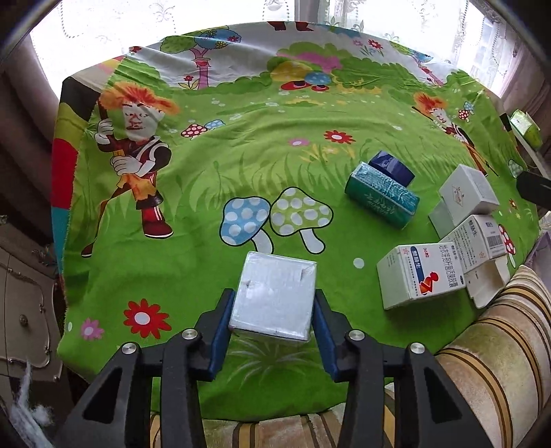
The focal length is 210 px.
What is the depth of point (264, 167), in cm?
21.6
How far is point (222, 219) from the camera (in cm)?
18.2
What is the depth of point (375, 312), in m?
0.147
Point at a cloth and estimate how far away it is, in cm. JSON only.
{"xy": [301, 101], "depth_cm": 29.8}
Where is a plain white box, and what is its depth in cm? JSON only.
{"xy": [274, 297], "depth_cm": 10.4}
